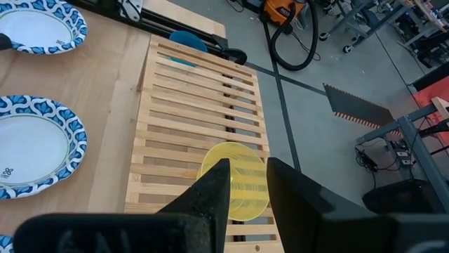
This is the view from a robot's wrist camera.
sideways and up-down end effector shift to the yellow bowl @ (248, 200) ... 1.0 inches to the right; 7.0 inches down
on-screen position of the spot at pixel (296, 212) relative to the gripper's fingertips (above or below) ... below
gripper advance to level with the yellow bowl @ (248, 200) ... 7.9 inches
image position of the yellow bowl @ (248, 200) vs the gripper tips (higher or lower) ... lower
